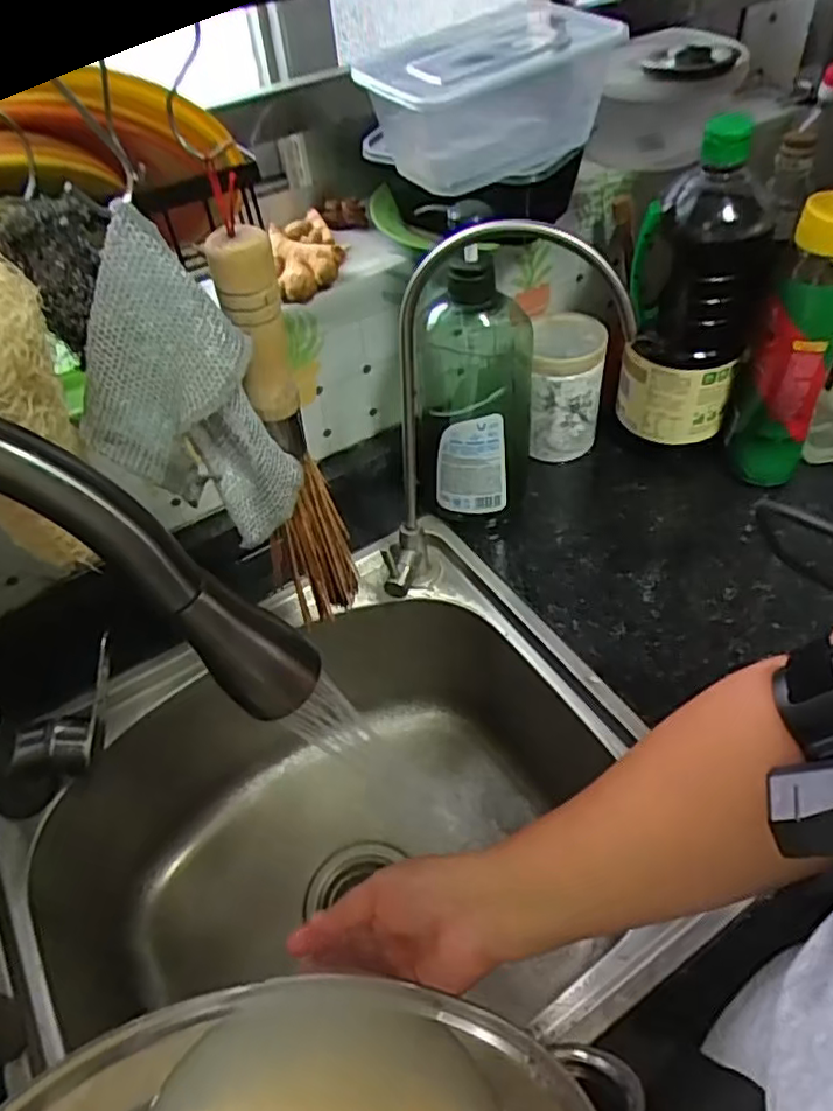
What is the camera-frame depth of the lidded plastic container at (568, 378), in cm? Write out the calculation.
Edge pixels: (568, 312), (565, 464)
Physical size across the line of sight ≈ 14.9 cm
Apparent size = √((568 - 565)² + (464 - 312)²) = 152 px
Focal length ≈ 730 px
Distance = focal length · physical size / apparent size = 730 · 14.9 / 152 = 71.6 cm
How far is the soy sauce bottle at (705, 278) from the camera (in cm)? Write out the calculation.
Edge pixels: (738, 111), (656, 444)
Physical size across the line of sight ≈ 29.6 cm
Apparent size = √((738 - 656)² + (444 - 111)²) = 343 px
Distance = focal length · physical size / apparent size = 730 · 29.6 / 343 = 63.0 cm
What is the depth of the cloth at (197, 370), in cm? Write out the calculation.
Edge pixels: (112, 202), (256, 546)
Physical size across the line of sight ≈ 17.8 cm
Apparent size = √((256 - 112)² + (546 - 202)²) = 373 px
Distance = focal length · physical size / apparent size = 730 · 17.8 / 373 = 34.8 cm
